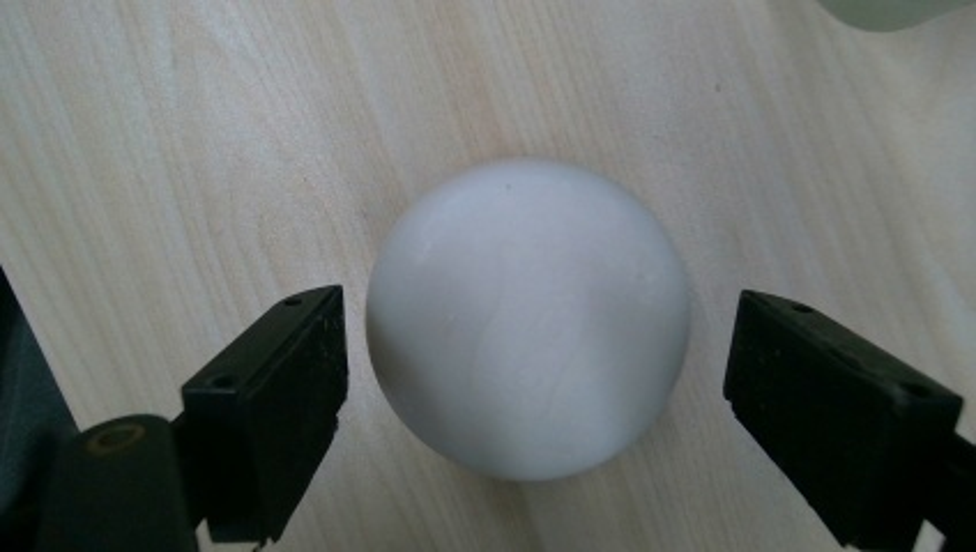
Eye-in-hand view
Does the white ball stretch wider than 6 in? No.
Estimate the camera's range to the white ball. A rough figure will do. 4 in.
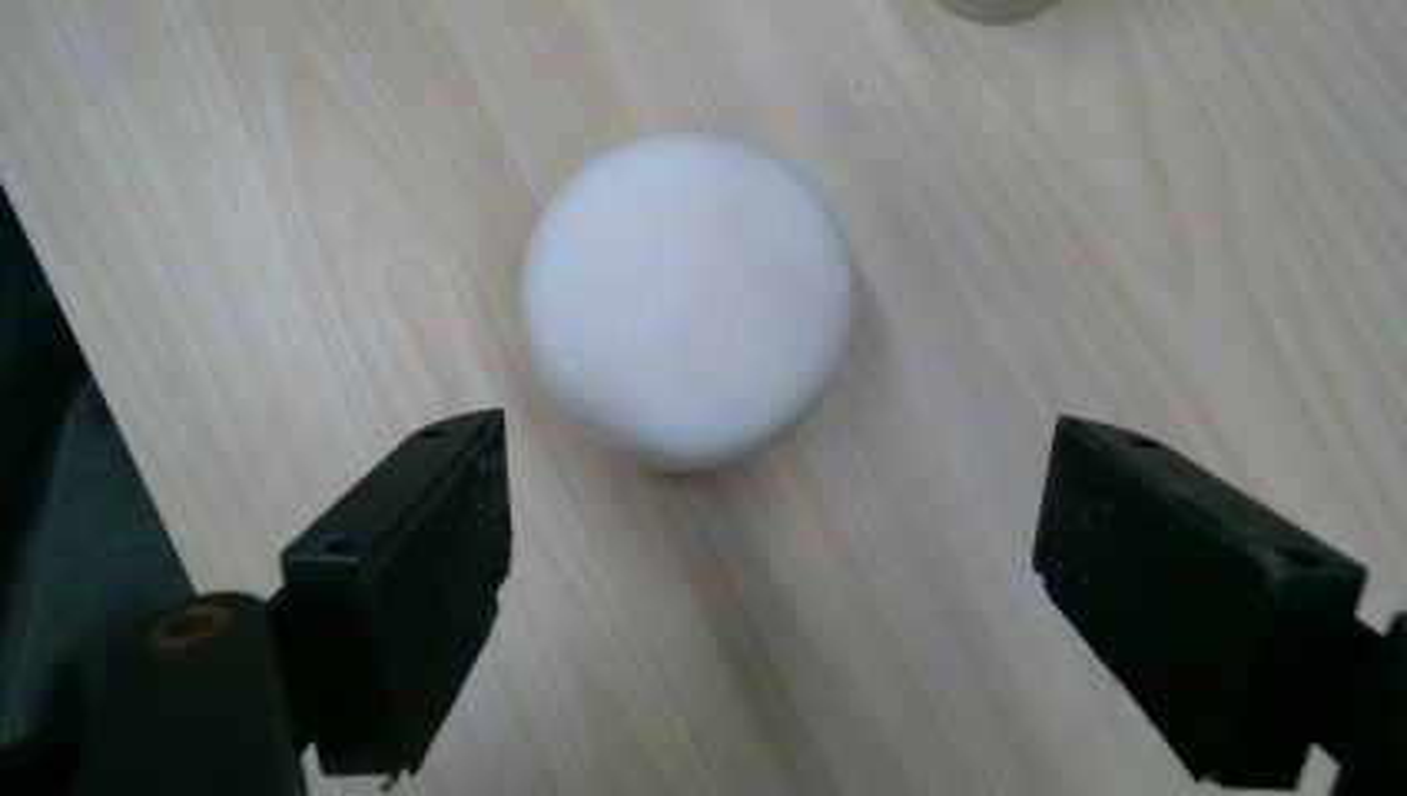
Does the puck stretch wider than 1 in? Yes.
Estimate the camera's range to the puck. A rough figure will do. 5 in.
